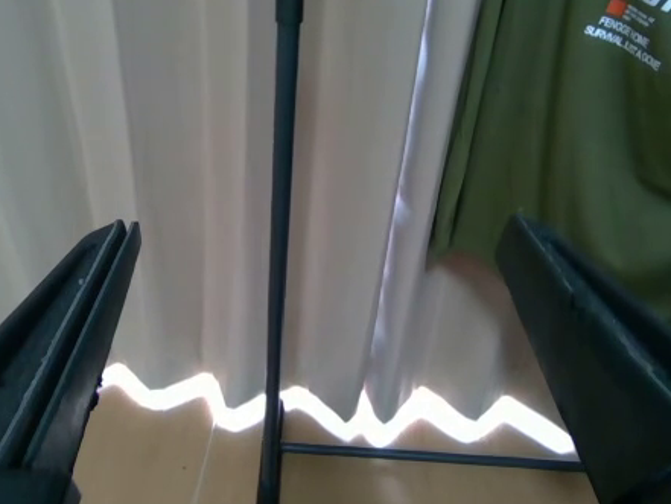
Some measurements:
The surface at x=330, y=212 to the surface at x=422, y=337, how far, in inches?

11.8 inches

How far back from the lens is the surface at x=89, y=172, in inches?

29.6 inches

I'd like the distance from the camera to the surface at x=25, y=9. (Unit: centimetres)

62.1 centimetres

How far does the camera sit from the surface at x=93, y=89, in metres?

0.666 metres

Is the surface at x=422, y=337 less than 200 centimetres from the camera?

yes

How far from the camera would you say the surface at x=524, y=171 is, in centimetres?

65.2 centimetres

